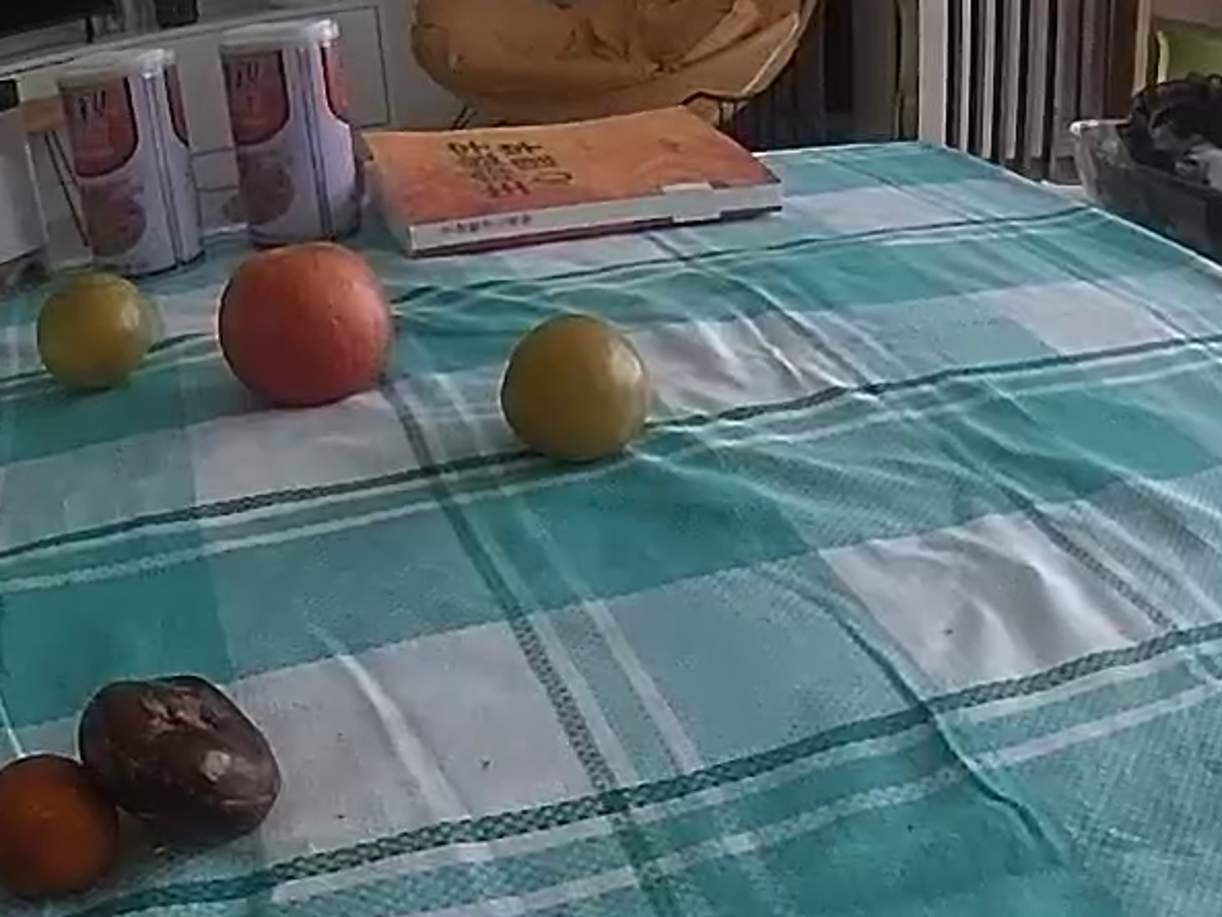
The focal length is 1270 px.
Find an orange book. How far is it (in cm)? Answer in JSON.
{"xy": [650, 170], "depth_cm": 64.7}
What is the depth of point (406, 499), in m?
0.413
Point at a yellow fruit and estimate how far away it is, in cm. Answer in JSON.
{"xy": [582, 392], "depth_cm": 40.2}
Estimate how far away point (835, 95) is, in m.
2.427
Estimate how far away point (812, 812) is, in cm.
27.3
